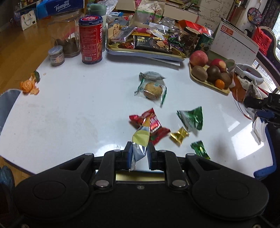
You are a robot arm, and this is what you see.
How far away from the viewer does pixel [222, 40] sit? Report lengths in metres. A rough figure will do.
0.42 metres
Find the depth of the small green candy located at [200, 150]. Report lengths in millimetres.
278 millimetres
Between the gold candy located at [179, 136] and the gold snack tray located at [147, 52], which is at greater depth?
The gold snack tray
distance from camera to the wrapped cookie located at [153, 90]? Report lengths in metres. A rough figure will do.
0.34 metres
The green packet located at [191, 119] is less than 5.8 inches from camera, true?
No
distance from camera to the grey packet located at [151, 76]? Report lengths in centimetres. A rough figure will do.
37 centimetres
